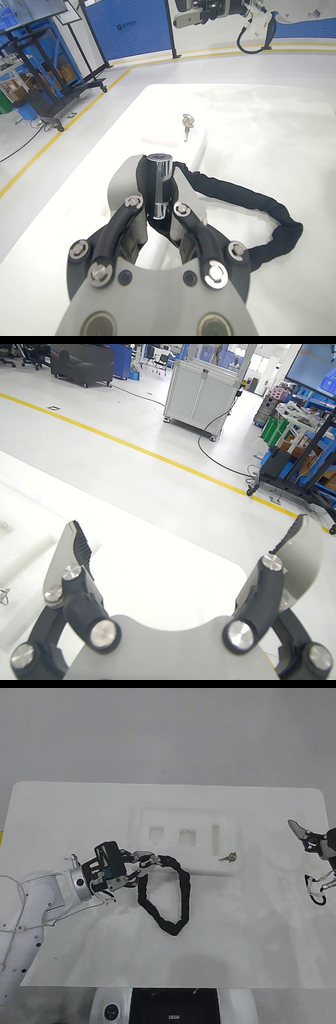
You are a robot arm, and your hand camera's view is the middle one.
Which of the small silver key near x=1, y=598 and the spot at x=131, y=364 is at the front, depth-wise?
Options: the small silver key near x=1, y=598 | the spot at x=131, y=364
the small silver key near x=1, y=598

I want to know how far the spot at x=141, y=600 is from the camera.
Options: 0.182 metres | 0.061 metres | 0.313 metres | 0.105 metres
0.313 metres

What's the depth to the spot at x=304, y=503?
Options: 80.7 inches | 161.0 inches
80.7 inches

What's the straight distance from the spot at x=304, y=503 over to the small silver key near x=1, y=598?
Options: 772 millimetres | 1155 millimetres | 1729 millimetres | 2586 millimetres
2586 millimetres

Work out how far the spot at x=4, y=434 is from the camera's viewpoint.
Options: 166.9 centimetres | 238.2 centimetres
166.9 centimetres

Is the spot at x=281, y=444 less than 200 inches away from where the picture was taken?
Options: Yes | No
Yes

